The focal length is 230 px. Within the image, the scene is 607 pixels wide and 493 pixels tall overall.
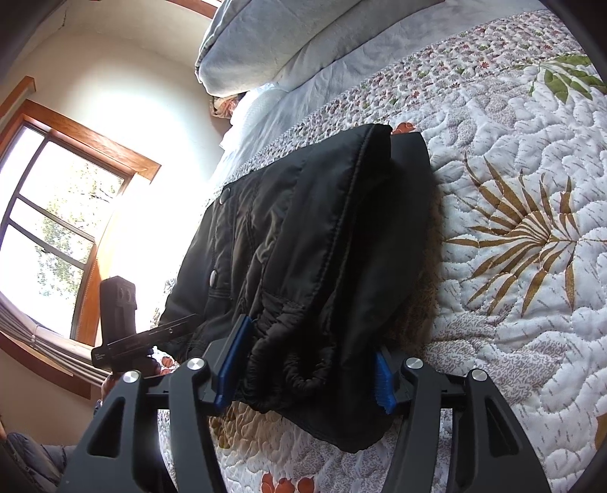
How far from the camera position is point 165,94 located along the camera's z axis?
1.272 metres

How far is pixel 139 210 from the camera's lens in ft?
4.034

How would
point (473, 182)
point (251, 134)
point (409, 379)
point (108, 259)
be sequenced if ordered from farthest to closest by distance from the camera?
point (108, 259) → point (251, 134) → point (473, 182) → point (409, 379)

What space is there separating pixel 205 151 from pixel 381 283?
183.2cm

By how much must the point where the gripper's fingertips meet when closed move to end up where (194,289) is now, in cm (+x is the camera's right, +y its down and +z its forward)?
(-11.4, -0.6, 9.5)

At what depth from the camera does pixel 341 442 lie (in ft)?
0.296

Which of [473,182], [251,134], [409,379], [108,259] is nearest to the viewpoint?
[409,379]

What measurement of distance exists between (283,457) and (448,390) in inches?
5.74

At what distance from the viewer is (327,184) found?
0.342 ft

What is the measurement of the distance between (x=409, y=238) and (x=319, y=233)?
4.5 centimetres

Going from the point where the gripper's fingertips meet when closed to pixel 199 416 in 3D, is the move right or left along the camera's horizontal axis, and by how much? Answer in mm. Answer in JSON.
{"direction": "left", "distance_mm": 30}

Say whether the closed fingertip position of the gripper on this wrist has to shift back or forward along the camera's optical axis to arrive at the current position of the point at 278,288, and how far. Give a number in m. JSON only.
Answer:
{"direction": "back", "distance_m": 0.021}

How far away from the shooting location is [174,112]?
4.403ft

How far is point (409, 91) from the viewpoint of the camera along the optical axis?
212 millimetres

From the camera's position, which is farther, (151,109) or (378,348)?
(151,109)

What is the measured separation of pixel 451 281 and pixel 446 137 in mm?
126

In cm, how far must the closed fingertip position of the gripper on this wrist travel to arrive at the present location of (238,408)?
16.0

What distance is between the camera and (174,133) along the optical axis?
4.467 ft

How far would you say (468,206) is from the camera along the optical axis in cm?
11.5

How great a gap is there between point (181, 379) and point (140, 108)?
1.978 metres

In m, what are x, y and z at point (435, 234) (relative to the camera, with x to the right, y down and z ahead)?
(0.082, -0.015, 0.127)

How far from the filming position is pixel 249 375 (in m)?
0.097

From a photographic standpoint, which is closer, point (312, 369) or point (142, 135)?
point (312, 369)

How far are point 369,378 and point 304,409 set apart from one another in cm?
4.0

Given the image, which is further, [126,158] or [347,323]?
[126,158]

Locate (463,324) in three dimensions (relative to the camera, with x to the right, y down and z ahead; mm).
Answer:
(79, 32, 92)

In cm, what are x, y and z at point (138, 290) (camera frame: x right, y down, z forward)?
(-103.1, 19.4, 120.0)
